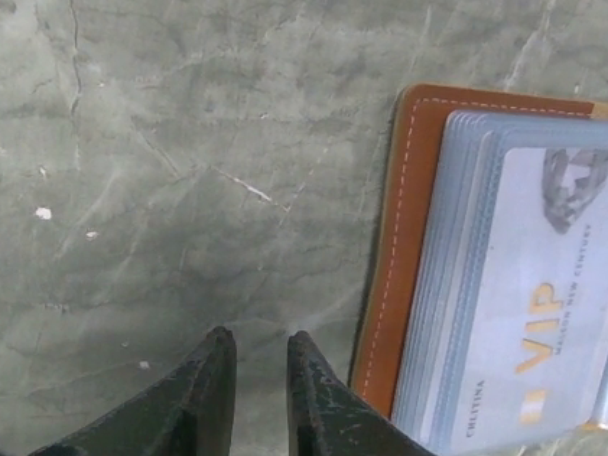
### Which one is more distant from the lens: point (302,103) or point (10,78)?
point (302,103)

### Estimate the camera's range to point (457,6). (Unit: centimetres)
15 centimeters

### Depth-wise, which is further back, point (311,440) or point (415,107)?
point (415,107)

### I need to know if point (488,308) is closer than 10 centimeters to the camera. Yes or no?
no

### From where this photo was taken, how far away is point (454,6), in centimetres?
15 centimeters

